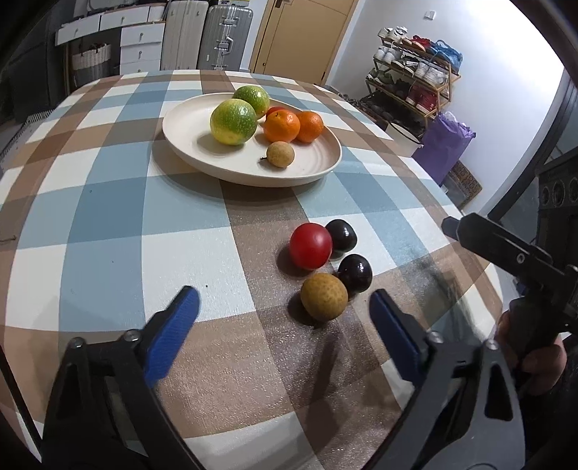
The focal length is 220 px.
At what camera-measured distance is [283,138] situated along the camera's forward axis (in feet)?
0.88

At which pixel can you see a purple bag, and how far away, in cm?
(443, 144), 121.5 cm

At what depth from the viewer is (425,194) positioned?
1.176ft

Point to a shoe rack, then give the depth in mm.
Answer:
(414, 71), 1216 mm

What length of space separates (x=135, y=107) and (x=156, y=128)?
0.11 m

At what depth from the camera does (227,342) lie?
0.13 meters

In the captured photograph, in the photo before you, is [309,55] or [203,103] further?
[309,55]

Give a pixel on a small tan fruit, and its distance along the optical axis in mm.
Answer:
(280, 154), 233 mm

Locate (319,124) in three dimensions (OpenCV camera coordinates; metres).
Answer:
(0.044, -0.156, 0.288)

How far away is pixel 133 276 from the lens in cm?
13.1

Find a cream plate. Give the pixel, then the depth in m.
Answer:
[181, 126], 0.241 m

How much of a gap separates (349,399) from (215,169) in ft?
0.69

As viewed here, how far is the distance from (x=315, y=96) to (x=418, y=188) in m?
0.39

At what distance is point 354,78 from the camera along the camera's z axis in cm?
218.3

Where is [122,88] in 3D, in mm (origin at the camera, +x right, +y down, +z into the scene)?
(-375, -327, 316)

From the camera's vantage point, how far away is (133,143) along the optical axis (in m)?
0.21

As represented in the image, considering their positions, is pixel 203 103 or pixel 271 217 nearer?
pixel 271 217

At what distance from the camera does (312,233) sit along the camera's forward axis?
0.545 ft

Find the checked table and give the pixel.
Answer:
(108, 217)

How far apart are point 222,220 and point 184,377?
0.13 meters

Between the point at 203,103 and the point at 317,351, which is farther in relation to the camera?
the point at 203,103

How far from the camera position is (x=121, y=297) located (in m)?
0.12

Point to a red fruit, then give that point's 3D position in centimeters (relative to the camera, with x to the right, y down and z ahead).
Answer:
(310, 246), at (1.6, 0.8, 16.2)
